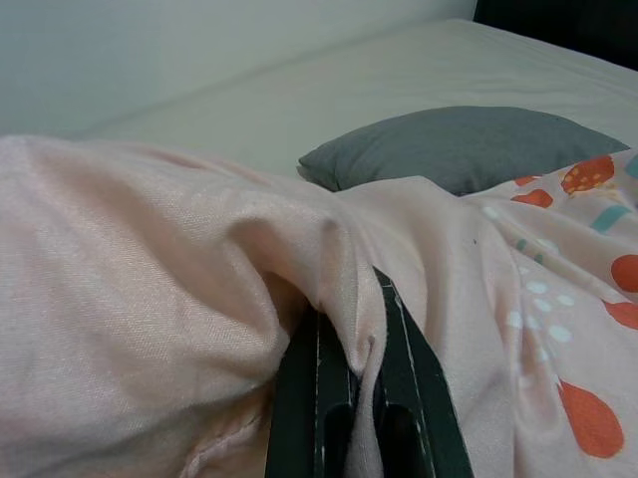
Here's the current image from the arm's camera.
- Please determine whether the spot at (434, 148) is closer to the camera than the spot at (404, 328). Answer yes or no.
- No
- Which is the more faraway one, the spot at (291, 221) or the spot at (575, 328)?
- The spot at (575, 328)
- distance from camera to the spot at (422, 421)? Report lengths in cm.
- 6.5 cm
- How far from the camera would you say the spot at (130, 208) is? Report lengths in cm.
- 7.8 cm
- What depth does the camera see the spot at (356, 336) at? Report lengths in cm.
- 7.6 cm
